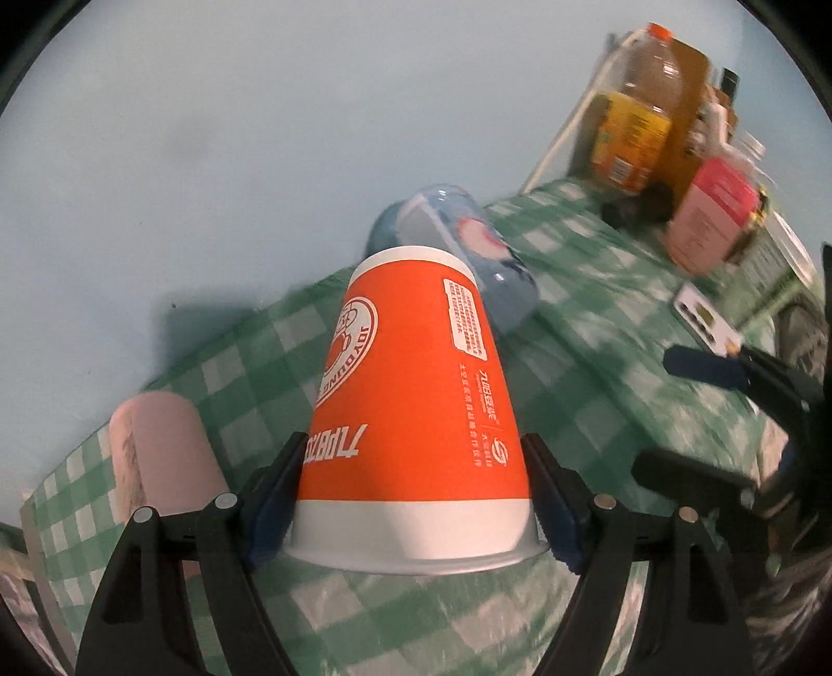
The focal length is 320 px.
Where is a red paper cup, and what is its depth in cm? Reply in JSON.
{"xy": [414, 482], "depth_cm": 6.7}
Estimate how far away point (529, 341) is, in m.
0.226
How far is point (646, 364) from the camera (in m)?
0.213
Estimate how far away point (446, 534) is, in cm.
6.1
